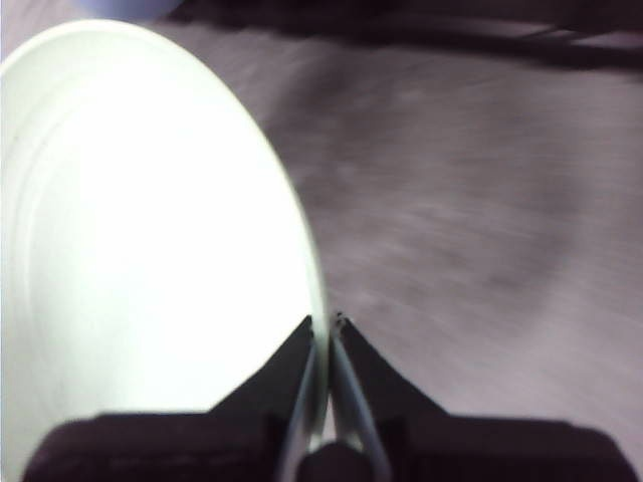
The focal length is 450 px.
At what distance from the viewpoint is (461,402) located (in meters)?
0.239

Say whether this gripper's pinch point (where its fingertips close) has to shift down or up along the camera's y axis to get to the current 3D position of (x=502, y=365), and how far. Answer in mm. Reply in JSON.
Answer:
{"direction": "down", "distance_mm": 38}

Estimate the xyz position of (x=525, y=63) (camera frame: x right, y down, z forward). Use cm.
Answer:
(10.1, -9.1, 23.5)

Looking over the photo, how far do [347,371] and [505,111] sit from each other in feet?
0.627

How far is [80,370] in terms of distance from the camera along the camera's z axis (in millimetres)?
203

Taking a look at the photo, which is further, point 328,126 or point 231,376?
point 328,126

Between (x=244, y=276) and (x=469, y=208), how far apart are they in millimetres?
137

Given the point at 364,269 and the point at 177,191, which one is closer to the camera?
the point at 177,191

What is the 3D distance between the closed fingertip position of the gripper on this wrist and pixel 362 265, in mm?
137

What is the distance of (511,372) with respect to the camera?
229mm

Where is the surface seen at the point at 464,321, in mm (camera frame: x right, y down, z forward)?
(72, 44, 240)

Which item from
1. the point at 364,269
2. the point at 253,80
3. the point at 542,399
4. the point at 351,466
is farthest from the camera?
the point at 253,80

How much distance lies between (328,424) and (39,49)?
182 millimetres

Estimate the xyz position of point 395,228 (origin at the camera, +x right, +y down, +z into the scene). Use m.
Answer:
(0.038, -0.006, 0.261)

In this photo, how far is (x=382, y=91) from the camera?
27.1 cm

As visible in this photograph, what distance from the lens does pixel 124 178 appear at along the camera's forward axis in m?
0.186

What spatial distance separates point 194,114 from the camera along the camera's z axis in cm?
16.1

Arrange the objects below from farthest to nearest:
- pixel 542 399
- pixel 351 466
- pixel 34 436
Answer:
pixel 542 399
pixel 34 436
pixel 351 466

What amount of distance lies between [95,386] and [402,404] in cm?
16.7

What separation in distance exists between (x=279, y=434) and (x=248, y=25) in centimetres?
31.1

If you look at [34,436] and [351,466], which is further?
[34,436]

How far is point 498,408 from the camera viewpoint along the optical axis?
23.0 cm

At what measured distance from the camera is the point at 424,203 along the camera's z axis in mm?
254

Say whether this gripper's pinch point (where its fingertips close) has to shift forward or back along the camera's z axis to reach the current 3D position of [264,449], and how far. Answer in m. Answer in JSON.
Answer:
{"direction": "back", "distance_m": 0.079}

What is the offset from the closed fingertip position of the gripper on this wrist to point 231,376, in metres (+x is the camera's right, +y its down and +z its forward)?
(-0.036, 0.024, 0.032)

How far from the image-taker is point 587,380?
21.4cm

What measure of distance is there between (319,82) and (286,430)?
25.4 cm
